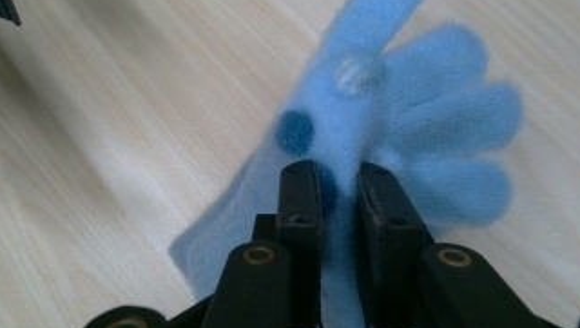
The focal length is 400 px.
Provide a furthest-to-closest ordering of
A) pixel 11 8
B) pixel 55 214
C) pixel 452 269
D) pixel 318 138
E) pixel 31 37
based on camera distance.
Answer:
pixel 31 37 → pixel 55 214 → pixel 11 8 → pixel 318 138 → pixel 452 269

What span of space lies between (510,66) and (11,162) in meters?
0.243

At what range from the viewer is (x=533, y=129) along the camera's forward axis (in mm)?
166

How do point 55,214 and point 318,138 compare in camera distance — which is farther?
point 55,214

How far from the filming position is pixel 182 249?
17.9 cm

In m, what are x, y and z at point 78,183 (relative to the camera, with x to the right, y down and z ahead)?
(-0.103, 0.010, 0.192)

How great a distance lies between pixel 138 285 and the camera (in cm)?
17.8

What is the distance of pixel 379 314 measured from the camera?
0.227 feet

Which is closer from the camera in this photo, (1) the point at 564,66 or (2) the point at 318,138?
(2) the point at 318,138

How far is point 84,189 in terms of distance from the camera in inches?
7.51

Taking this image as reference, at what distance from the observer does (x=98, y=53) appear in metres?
0.204

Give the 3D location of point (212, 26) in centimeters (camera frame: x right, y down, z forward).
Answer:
(-3.9, -6.9, 19.8)

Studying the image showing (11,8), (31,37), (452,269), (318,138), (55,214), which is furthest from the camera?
(31,37)

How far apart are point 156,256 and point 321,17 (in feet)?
0.448

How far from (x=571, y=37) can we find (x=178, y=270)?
202mm

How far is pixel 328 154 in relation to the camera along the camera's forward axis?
8.6 cm

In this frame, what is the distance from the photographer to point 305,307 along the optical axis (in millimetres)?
68

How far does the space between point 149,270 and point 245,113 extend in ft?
0.277

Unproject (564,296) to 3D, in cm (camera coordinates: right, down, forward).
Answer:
(10.8, 5.2, 15.3)

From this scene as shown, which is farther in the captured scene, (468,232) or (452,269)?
(468,232)

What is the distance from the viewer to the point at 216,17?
0.198m

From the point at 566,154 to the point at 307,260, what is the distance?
0.149m

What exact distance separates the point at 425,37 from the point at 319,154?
119 mm
